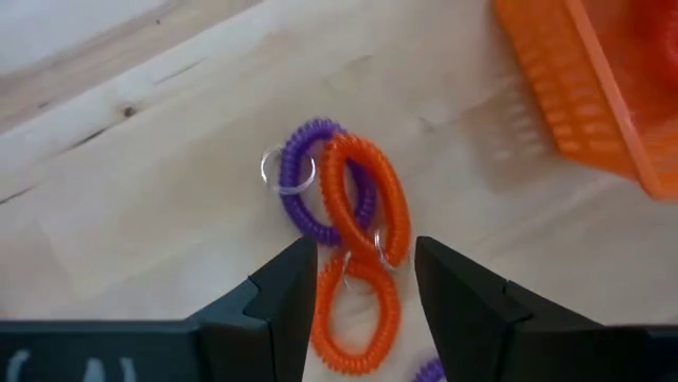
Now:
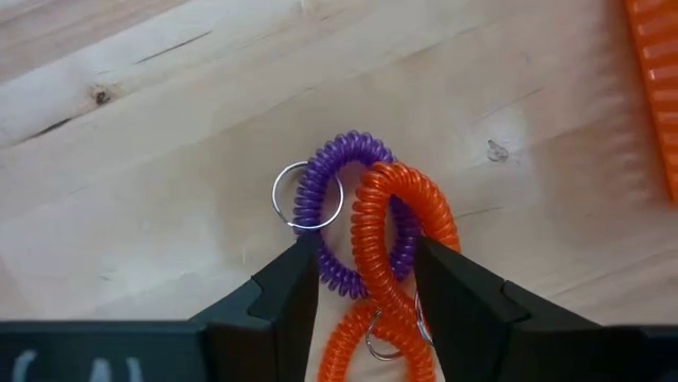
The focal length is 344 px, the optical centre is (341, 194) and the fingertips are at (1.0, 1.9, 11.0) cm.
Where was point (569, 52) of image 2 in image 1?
[467, 54]
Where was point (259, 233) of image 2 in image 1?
[251, 202]
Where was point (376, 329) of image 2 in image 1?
[350, 270]
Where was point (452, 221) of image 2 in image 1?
[399, 182]
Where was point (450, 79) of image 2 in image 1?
[385, 77]
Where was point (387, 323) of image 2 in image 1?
[358, 263]
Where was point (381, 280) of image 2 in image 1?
[350, 229]
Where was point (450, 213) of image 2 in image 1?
[397, 177]
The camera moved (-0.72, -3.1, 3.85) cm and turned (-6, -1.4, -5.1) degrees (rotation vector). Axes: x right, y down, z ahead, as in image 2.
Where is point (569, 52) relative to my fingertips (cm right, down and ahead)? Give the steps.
Match in image 1: (467, 54)
Lens distortion: small
With the camera's turn undone = (467, 54) rotated by (6, 1.4, 5.1) degrees = (497, 21)
Parallax in x = 497 − 569 = -72 px
Pixels from centre = 497 − 341 = 156 px
Depth = (focal length × move right − pixels from centre × move ahead) ÷ parallax = (344 × (-0.72) − 156 × 3.85) ÷ (-72) = (-247.68 − 600.6) ÷ (-72) = -848.28 ÷ (-72) = 11.8 cm
Right of the camera = (x − centre x) × depth ÷ focal length = (569 − 341) × 11.8 ÷ 344 = 7.8 cm
Down from the camera = (y − centre y) × depth ÷ focal length = (52 − 194) × 11.8 ÷ 344 = -4.9 cm
From the fingertips = (right, down, depth) − fingertips = (7.8, -4.9, 11.8) − (1.0, 1.9, 11.0) = (6.8, -6.8, 0.8) cm
Between the fingers? no
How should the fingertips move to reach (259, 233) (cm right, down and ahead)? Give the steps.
Match in image 1: (251, 202)
Lens distortion: small
With the camera's turn undone = (251, 202) rotated by (6, 1.4, 5.1) degrees = (261, 158)
Parallax in y = 158 − 233 = -75 px
Pixels from centre = 158 − 194 = -36 px
Depth = (focal length × move down − pixels from centre × move ahead) ÷ parallax = (344 × (-3.1) − (-36) × 3.85) ÷ (-75) = (-1066.4 − (-138.6)) ÷ (-75) = -927.8 ÷ (-75) = 12.4 cm
Right of the camera = (x − centre x) × depth ÷ focal length = (259 − 341) × 12.4 ÷ 344 = -3.0 cm
Down from the camera = (y − centre y) × depth ÷ focal length = (233 − 194) × 12.4 ÷ 344 = 1.4 cm
From the fingertips = (right, down, depth) − fingertips = (-3.0, 1.4, 12.4) − (1.0, 1.9, 11.0) = (-4.0, -0.5, 1.4) cm
Between the fingers? no
